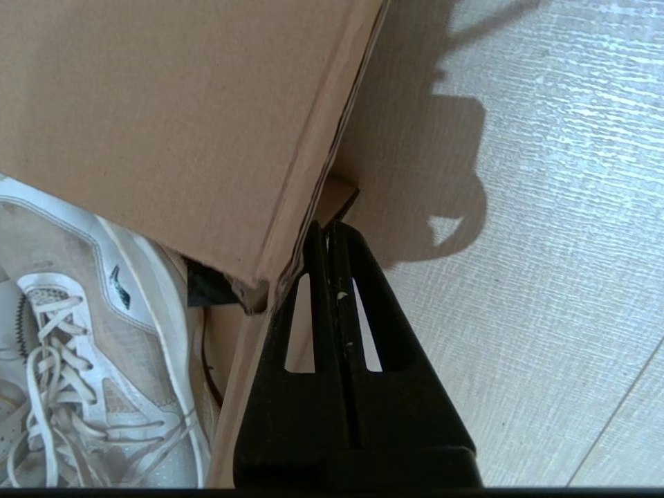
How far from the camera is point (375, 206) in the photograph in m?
0.245

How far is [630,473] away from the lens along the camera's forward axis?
0.289 m

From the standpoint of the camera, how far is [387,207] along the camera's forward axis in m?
0.244

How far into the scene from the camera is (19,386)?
0.233 meters

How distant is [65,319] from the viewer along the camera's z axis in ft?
0.715

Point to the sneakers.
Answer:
[53, 312]
